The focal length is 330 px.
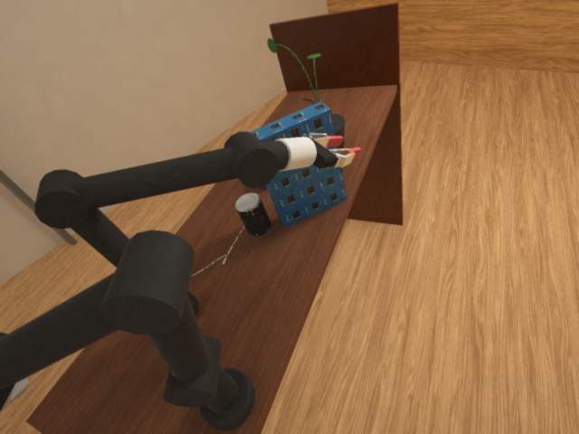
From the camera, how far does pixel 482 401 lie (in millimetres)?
1260

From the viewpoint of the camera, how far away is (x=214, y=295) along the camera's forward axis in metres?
0.83

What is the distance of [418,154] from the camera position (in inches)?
94.16

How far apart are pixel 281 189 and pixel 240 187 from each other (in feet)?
1.07

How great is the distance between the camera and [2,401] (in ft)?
1.39

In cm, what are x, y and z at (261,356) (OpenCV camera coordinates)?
(-6.0, 29.5, 69.0)

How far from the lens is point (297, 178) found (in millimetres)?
850

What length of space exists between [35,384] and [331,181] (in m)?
2.07

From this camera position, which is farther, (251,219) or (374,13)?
(374,13)

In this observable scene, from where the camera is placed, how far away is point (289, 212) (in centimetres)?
91.1

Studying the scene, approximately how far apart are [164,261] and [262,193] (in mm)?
754

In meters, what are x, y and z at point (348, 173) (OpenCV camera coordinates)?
(0.190, -0.140, 1.045)

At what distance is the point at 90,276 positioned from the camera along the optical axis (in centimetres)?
235.5

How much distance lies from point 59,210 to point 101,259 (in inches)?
87.63

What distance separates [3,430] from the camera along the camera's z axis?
168.0 centimetres

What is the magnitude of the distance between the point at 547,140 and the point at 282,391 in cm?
227.0

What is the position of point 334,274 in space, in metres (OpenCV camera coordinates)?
(0.253, 0.324, 1.841)

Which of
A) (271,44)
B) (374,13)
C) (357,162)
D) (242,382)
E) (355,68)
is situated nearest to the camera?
(242,382)

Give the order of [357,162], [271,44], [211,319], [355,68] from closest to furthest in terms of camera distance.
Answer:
[211,319] → [271,44] → [357,162] → [355,68]

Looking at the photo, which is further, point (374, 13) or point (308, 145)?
point (374, 13)

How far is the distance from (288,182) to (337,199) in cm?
17.9

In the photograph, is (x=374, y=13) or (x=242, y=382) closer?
(x=242, y=382)

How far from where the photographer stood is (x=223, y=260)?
908 millimetres
